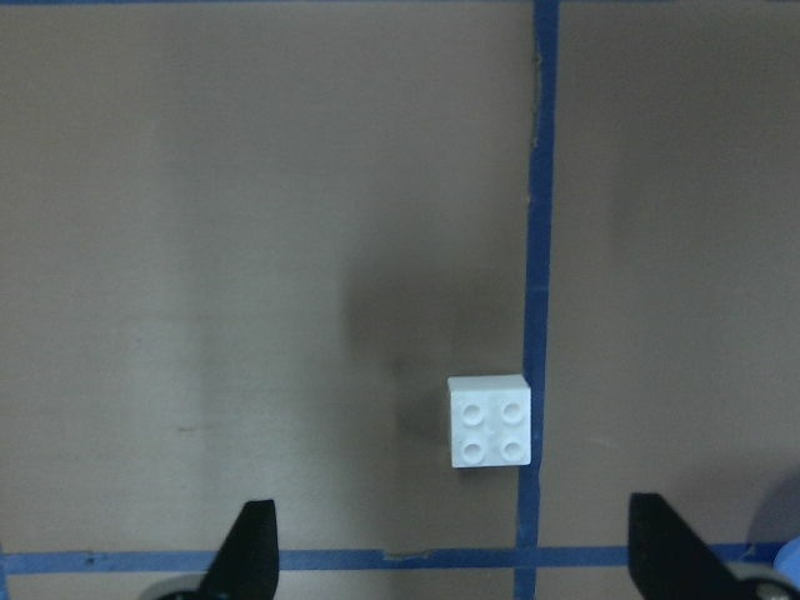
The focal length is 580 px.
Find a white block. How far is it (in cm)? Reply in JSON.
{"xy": [490, 406], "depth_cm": 22.9}
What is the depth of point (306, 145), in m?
0.232
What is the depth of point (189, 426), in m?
0.250
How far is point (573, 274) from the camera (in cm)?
24.1
